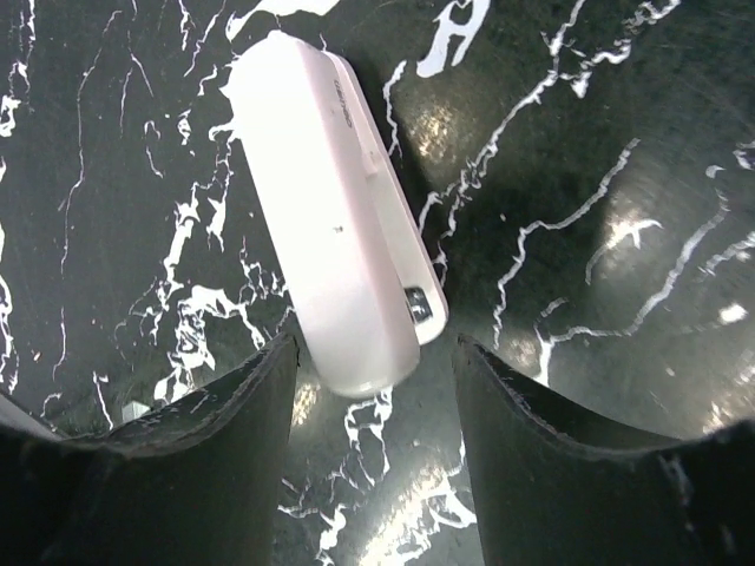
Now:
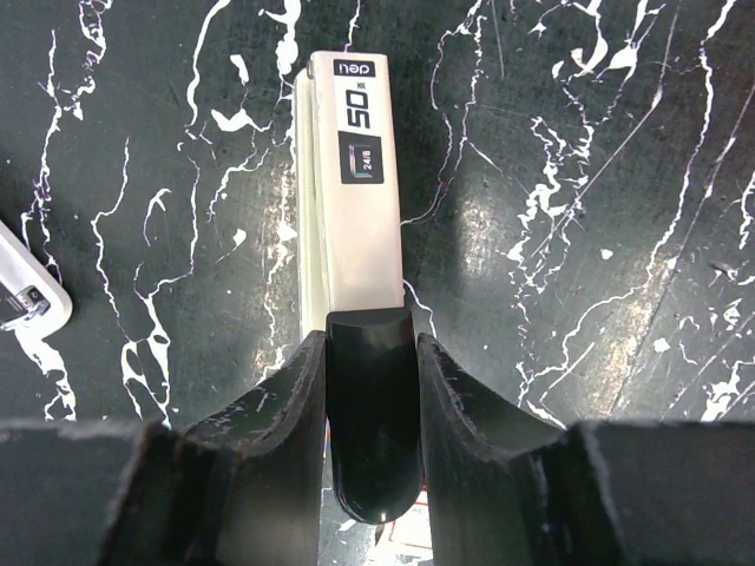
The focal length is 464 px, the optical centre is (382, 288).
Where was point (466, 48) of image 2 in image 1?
out of view
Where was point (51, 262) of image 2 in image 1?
[440, 260]
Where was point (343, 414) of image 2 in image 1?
moved
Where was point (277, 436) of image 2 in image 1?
on the gripper
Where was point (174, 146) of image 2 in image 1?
[703, 169]
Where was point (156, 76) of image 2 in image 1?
[738, 62]
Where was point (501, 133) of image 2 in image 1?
out of view
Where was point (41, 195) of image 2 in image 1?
[469, 177]
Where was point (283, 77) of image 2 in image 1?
out of view
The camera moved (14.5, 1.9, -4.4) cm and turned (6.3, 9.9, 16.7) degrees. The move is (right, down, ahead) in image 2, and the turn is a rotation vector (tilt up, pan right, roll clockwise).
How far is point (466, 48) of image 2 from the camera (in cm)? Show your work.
Match in image 1: out of view, so can't triangulate
Depth by eye ≈ 17.4 cm
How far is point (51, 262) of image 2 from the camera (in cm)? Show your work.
Match in image 1: (440, 260)
Lens distortion: small
Without the rotation = (440, 260) rotated by (-6.3, -9.9, -16.7) degrees = (358, 307)
Disparity in x = 358 − 51 = 307 px
Pixels from centre = 358 − 382 = -24 px
Depth = (focal length × move right − pixels from centre × move ahead) ÷ disparity = (464 × 14.5 − (-24) × (-4.4)) ÷ 307 = (6728 − 105.6) ÷ 307 = 6622.4 ÷ 307 = 21.6 cm
